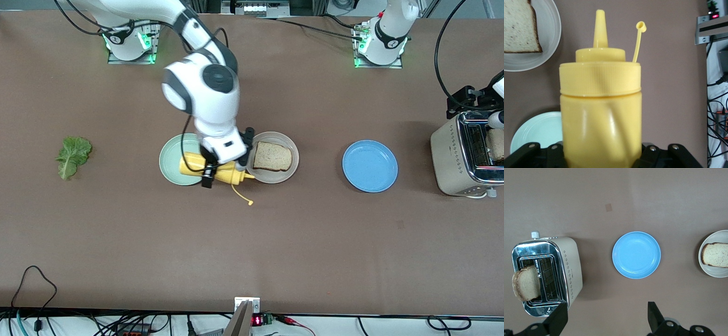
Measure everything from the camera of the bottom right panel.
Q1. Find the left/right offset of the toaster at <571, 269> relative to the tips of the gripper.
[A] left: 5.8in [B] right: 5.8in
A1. A

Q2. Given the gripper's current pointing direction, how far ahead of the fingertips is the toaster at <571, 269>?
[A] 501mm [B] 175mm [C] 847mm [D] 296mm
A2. D

